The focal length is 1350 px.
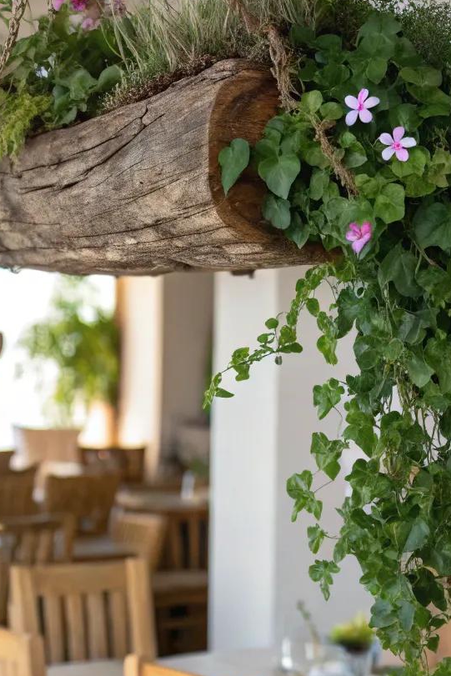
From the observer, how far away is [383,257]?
4.41ft

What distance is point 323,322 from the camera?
1.47 m

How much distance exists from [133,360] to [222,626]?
6292 mm

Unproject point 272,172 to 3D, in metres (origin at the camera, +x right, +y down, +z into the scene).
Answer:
(0.05, -0.16, 1.31)

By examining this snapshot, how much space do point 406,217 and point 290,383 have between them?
13.8 ft

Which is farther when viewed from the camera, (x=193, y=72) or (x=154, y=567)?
(x=154, y=567)

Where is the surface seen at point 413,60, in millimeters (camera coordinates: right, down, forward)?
(194, -285, 1376)

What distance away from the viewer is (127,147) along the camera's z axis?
147 centimetres

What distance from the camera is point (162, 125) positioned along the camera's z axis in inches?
55.4

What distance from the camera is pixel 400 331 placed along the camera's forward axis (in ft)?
4.51

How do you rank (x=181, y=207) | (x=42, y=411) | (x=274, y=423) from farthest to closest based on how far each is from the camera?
(x=42, y=411), (x=274, y=423), (x=181, y=207)

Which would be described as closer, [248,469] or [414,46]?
[414,46]

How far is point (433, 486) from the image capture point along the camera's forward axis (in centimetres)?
140

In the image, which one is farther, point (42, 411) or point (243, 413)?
point (42, 411)

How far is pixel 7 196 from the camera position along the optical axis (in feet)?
5.72

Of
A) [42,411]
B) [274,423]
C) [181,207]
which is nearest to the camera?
[181,207]

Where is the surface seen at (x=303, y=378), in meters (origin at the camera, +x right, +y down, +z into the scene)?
(0.32, 0.16, 5.59)

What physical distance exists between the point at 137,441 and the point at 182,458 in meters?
0.65

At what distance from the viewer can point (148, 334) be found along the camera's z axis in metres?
11.8

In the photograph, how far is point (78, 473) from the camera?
9915mm

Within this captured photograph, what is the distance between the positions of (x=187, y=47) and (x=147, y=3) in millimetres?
189

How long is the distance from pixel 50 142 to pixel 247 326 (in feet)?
13.5

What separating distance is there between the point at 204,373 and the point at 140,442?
32.3 inches
